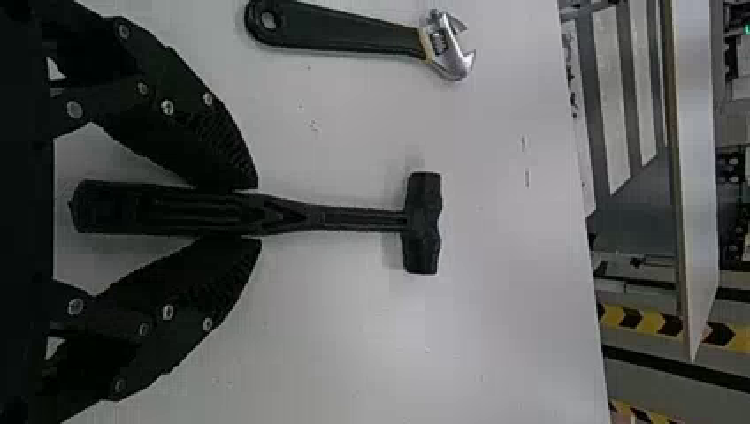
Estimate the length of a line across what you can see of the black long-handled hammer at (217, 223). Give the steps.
Physical size: about 18.3 cm
Edge pixels: (75, 223), (437, 223)
Size in pixels = 437 - 75 = 362 px
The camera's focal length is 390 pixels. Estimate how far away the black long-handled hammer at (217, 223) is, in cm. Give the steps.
Distance = focal length * physical size / size in pixels = 390 * 18.3 / 362 = 19.7 cm
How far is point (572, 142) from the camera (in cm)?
41.9
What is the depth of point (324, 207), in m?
0.200
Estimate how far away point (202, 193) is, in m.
0.157
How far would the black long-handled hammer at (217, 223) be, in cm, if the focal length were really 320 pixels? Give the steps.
Distance = focal length * physical size / size in pixels = 320 * 18.3 / 362 = 16.2 cm
